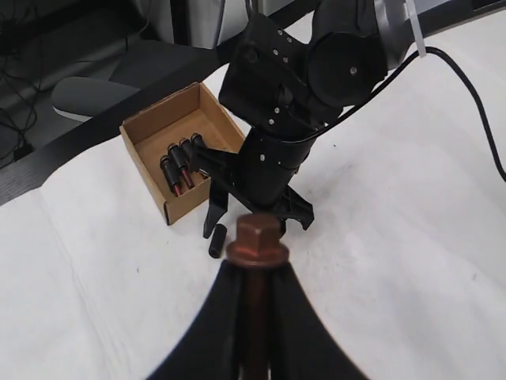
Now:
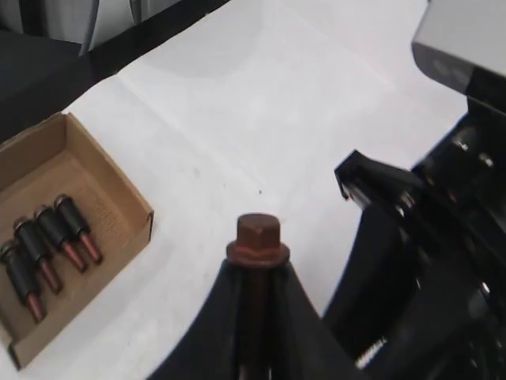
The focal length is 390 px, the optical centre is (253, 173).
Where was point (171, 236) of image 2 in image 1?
hidden
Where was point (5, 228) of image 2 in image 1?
[163, 149]
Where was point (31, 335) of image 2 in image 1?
[175, 202]
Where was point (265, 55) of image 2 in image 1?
hidden
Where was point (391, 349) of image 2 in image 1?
moved
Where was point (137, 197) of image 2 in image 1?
[240, 133]
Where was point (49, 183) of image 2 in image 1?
[188, 128]
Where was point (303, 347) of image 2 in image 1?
on the gripper
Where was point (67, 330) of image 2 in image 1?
[194, 210]
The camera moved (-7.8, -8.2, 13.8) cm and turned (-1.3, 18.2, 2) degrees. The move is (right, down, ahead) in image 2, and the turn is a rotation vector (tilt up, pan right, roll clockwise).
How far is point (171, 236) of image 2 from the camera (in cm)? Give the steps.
Same point in image 1: hidden, so can't triangulate
Depth ≈ 38.0 cm
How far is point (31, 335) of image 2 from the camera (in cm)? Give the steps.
Same point in image 1: (175, 202)
Lens distortion: small
Without the rotation = (175, 202) rotated by (1.3, -18.2, -2) degrees = (34, 202)
Shift in y = 202 - 335 = -133 px
Pixels from centre = 202 - 173 = 29 px
Depth = (focal length × move down - pixels from centre × move ahead) / shift = (390 × (-8.2) - 29 × 13.8) / (-133) = (-3198 - 400.2) / (-133) = -3598.2 / (-133) = 27.1 cm
